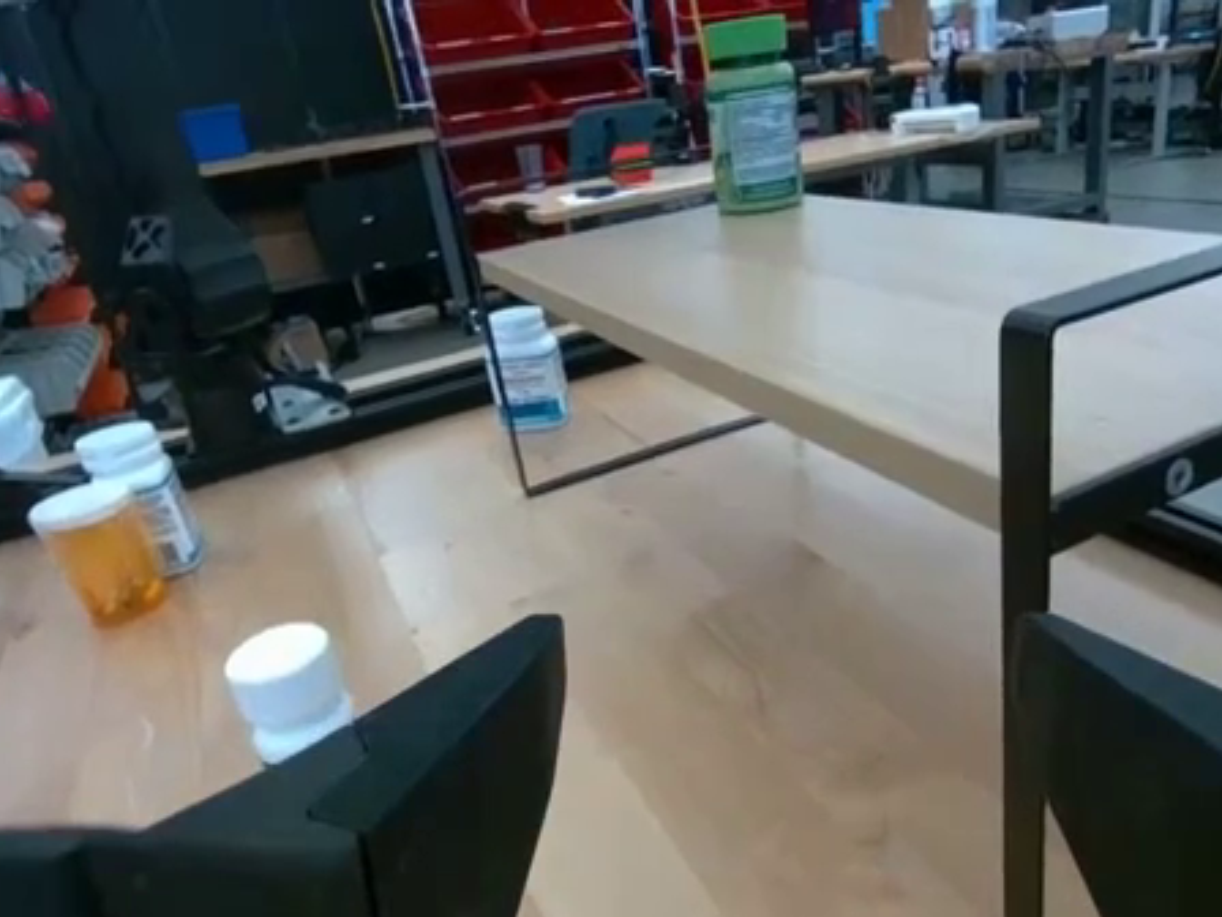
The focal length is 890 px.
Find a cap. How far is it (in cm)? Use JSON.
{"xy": [282, 667], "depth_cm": 28.1}
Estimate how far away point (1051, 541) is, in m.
0.15
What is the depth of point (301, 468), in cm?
63.9
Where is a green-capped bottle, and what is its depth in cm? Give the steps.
Location: (748, 91)
Edges: (710, 116), (795, 111)
Apparent size = sqrt((795 - 710)^2 + (116 - 111)^2) = 85 px
True size ≈ 4.5 cm
Distance from the camera = focal length * true size / apparent size = 890 * 4.5 / 85 = 47.1 cm
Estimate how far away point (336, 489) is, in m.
0.59
